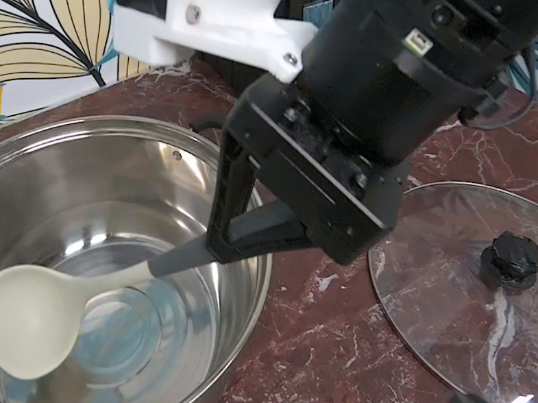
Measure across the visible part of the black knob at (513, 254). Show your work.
True size ≈ 4.5 cm
Edge pixels: (501, 286), (521, 236)
Size in pixels = sqrt((521 - 501)^2 + (286 - 236)^2) = 54 px
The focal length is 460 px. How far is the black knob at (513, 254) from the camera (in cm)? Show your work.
Distance = focal length * true size / size in pixels = 460 * 4.5 / 54 = 38.3 cm
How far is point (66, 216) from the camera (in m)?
0.432
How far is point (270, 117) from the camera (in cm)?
15.3
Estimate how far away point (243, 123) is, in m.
0.156
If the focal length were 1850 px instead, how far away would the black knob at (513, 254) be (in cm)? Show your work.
Distance = focal length * true size / size in pixels = 1850 * 4.5 / 54 = 154.2 cm
